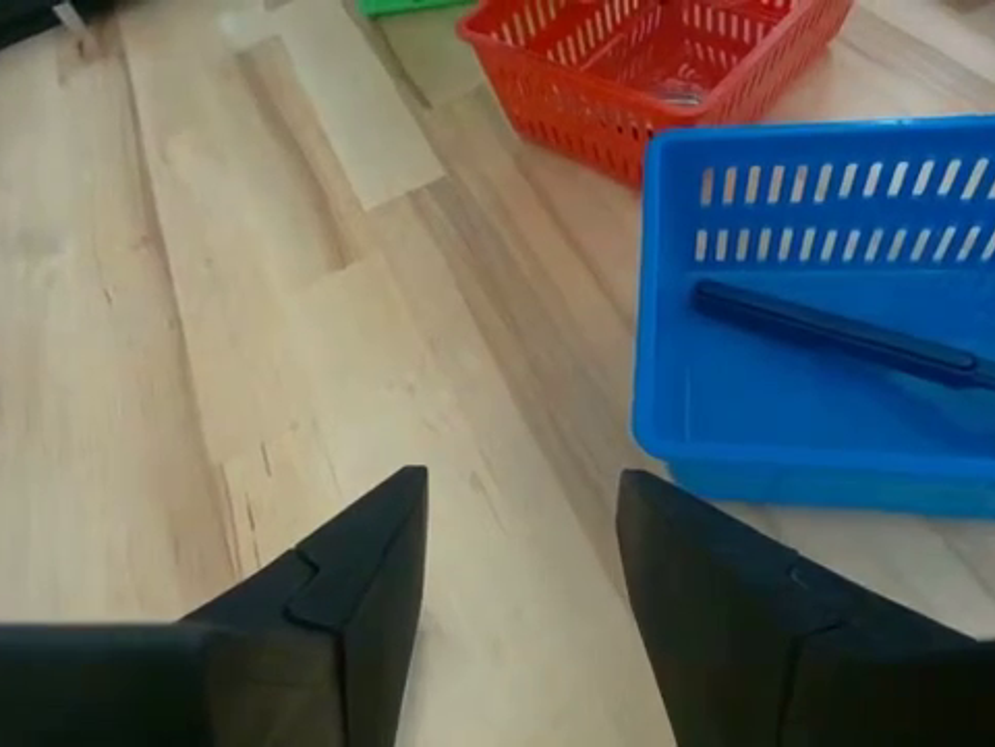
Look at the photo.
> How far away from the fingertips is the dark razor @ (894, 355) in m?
Around 0.155 m
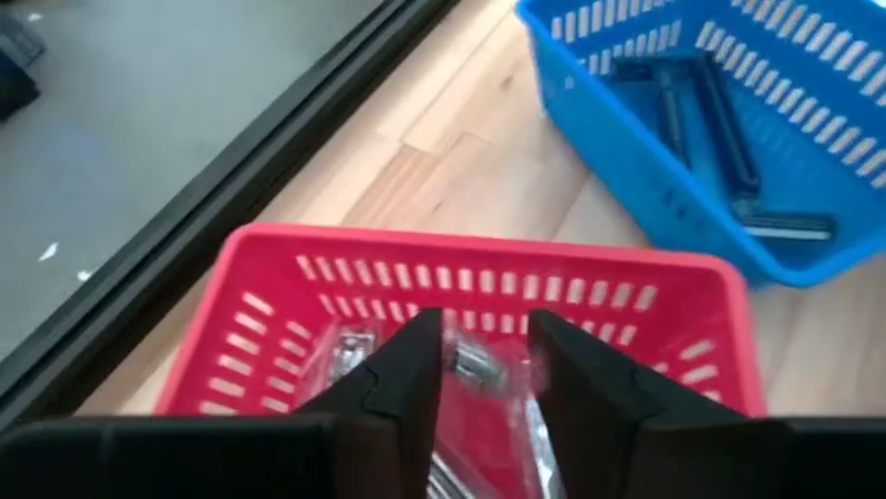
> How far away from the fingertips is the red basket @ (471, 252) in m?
Around 0.031 m
